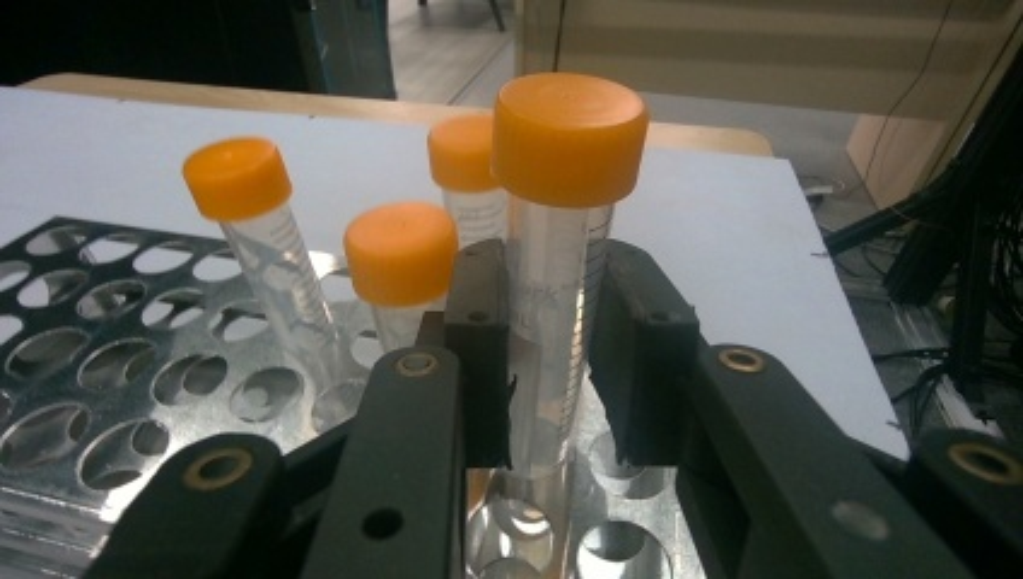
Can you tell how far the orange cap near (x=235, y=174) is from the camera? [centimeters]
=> The estimated depth of the orange cap near (x=235, y=174) from the camera is 11.2 centimeters.
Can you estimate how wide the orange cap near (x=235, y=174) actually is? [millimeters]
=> The orange cap near (x=235, y=174) measures 20 millimeters across.
